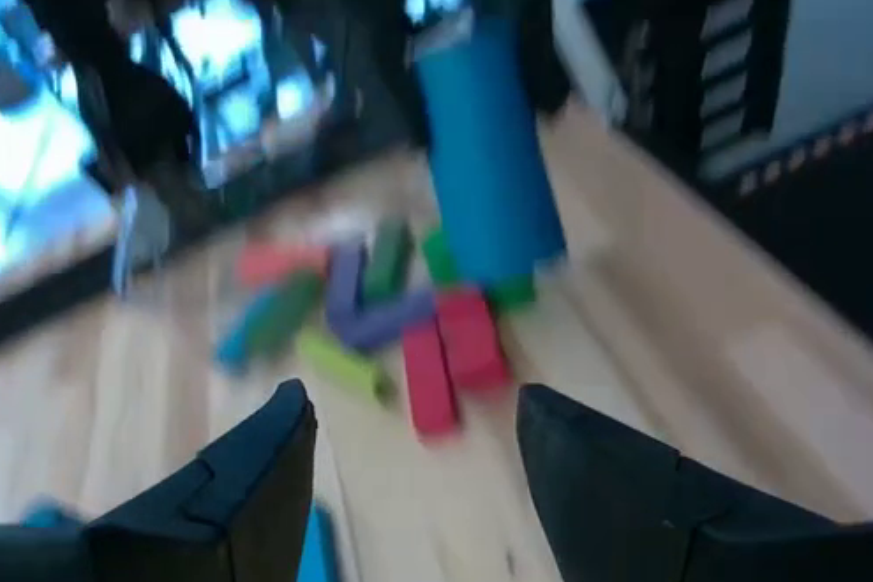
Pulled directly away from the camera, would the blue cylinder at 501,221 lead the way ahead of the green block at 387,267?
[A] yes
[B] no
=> [B] no
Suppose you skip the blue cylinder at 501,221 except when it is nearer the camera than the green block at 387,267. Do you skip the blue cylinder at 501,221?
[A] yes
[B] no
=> [B] no
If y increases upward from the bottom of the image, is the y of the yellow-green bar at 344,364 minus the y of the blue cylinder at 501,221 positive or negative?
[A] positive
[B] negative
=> [B] negative
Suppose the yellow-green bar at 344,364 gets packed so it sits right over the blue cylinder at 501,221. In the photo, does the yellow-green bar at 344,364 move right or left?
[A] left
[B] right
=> [B] right
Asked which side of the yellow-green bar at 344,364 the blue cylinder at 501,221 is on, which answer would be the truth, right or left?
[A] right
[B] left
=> [A] right
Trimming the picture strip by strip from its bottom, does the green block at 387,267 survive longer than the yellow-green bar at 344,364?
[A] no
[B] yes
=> [B] yes
